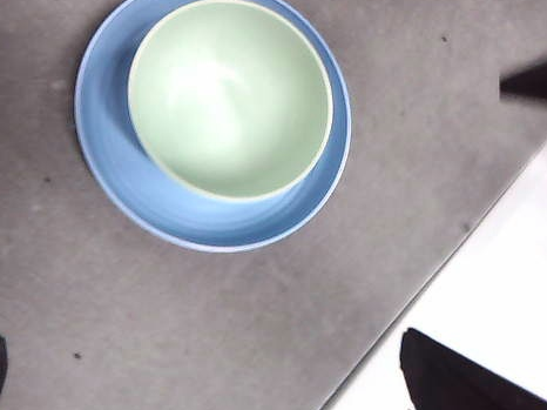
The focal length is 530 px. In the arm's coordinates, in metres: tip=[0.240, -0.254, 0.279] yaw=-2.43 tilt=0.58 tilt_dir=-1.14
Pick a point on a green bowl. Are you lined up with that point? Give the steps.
Green bowl: pixel (233, 99)
Where the gripper would land: (142, 330)
Error right in the image ≈ 0.063 m
Error up in the image ≈ 0.171 m
Image right, in the arm's axes = (cos(yaw), sin(yaw)) = (cos(-2.43), sin(-2.43)) = (-0.757, -0.653)
Image up, in the arm's axes = (-sin(yaw), cos(yaw)) = (0.653, -0.757)
Move = error right × image right + error up × image up = 0.063 × (-0.757, -0.653) + 0.171 × (0.653, -0.757) = (0.064, -0.171) m
Goal = tip + move = (0.240, -0.254) + (0.064, -0.171) = (0.304, -0.425) m
Distance to move = √(0.064² + (-0.171)²) = 0.183 m
Lined up (within 0.02 m)? 0.183 ≥ 0.02, so no
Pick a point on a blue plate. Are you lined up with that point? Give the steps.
Blue plate: pixel (186, 217)
Where the gripper would land: (142, 330)
Error right in the image ≈ 0.028 m
Error up in the image ≈ 0.080 m
Image right, in the arm's axes = (cos(yaw), sin(yaw)) = (cos(-2.43), sin(-2.43)) = (-0.757, -0.653)
Image up, in the arm's axes = (-sin(yaw), cos(yaw)) = (0.653, -0.757)
Move = error right × image right + error up × image up = 0.028 × (-0.757, -0.653) + 0.080 × (0.653, -0.757) = (0.031, -0.079) m
Goal = tip + move = (0.240, -0.254) + (0.031, -0.079) = (0.271, -0.333) m
Distance to move = √(0.031² + (-0.079)²) = 0.085 m
Lined up (within 0.02 m)? 0.085 ≥ 0.02, so no
